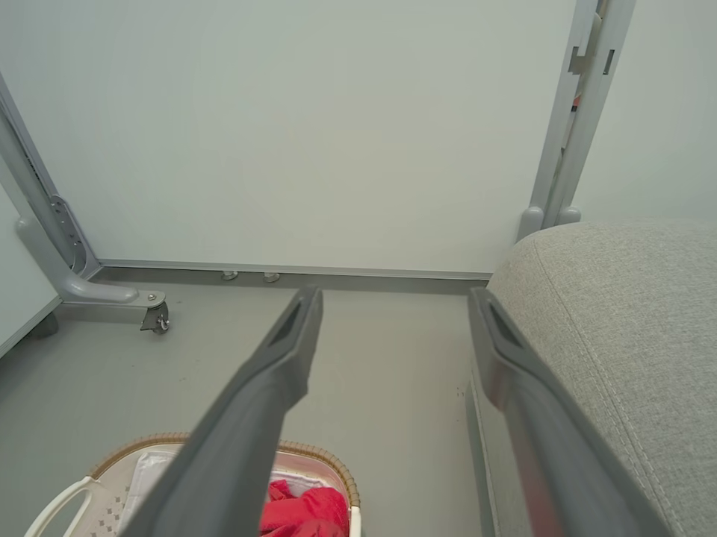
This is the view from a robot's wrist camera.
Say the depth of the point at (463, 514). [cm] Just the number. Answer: 44.3
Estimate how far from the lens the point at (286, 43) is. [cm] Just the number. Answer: 53.9
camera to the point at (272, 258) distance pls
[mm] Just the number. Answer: 767
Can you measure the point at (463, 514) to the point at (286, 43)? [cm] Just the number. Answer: 68.8
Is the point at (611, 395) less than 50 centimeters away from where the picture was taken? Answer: Yes.
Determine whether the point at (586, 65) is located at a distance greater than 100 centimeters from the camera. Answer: No.
